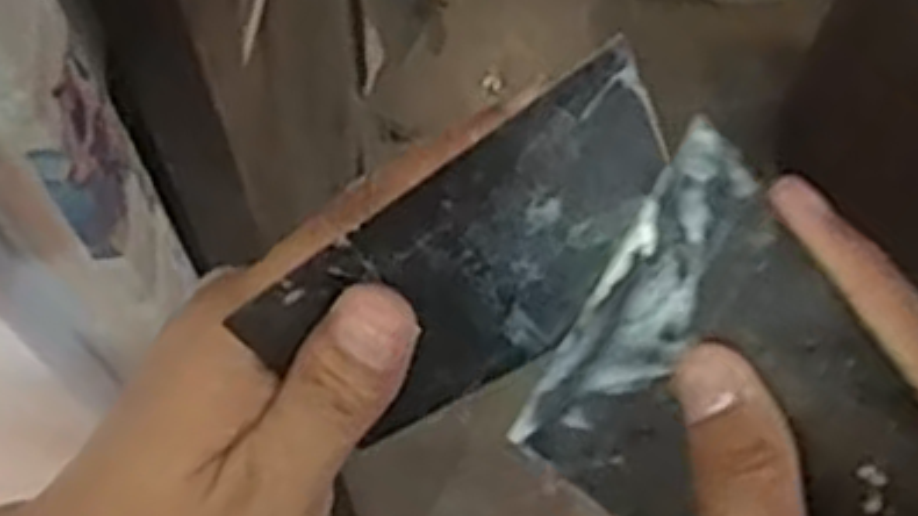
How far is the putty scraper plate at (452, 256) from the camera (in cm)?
32.0
